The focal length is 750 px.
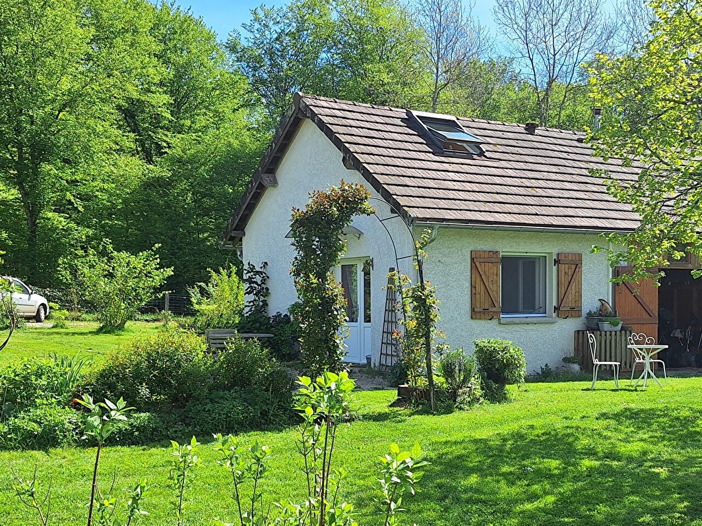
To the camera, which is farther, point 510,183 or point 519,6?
point 519,6

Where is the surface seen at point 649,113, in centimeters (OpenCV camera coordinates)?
(396, -200, 1035)

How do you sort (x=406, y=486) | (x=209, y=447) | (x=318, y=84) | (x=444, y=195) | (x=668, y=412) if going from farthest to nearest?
1. (x=318, y=84)
2. (x=444, y=195)
3. (x=668, y=412)
4. (x=209, y=447)
5. (x=406, y=486)

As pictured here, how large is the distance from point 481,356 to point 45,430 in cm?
666

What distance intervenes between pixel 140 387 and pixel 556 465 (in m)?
4.69

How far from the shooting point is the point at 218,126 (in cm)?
3736

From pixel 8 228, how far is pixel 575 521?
93.2ft

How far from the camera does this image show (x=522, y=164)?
1712cm

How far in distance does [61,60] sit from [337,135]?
17.7 metres

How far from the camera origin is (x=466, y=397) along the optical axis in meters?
10.7

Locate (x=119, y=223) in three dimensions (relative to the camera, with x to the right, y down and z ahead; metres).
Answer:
(-9.87, -1.67, 30.97)

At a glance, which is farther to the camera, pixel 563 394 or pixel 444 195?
pixel 444 195

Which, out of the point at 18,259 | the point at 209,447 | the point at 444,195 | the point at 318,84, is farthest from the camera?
the point at 318,84

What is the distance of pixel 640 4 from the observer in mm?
28981

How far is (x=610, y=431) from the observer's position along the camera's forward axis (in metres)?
8.99

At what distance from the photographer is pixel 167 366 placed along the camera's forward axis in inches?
354

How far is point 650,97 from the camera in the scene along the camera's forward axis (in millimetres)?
10164

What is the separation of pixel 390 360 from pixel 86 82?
2068 centimetres

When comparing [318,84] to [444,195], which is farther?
[318,84]

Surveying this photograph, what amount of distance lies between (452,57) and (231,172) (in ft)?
40.0

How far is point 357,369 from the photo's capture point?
14679 mm

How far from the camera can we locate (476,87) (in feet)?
117

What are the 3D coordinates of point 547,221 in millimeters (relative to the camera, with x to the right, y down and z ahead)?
(3790, -815, 14871)
